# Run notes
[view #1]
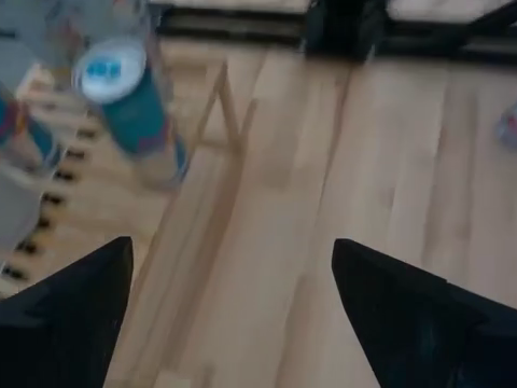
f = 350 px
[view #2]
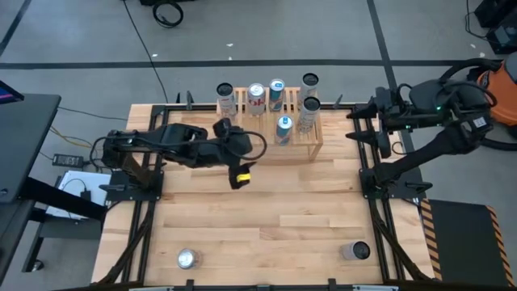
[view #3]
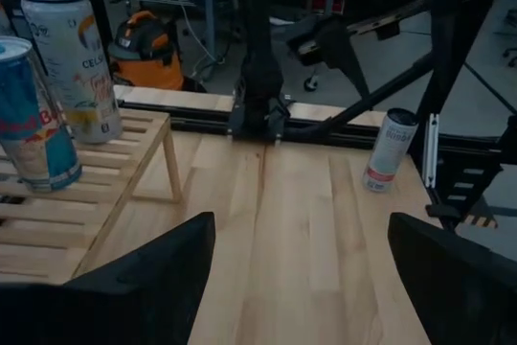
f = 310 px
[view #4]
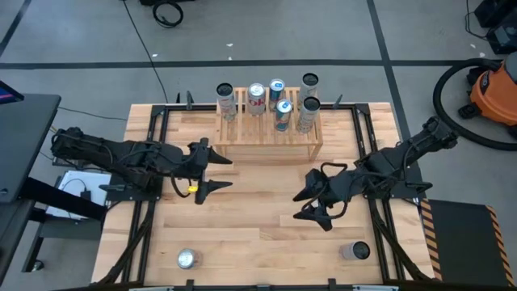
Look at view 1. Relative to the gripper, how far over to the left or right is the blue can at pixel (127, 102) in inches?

2.5 in to the left, approximately.

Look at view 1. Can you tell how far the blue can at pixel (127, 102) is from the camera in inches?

I'd estimate 8.9 in.

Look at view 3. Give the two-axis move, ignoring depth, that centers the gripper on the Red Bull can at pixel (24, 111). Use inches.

Just 8.7 in to the left and 0.7 in up.

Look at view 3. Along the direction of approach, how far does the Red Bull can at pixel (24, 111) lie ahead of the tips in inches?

6.2 in or so.

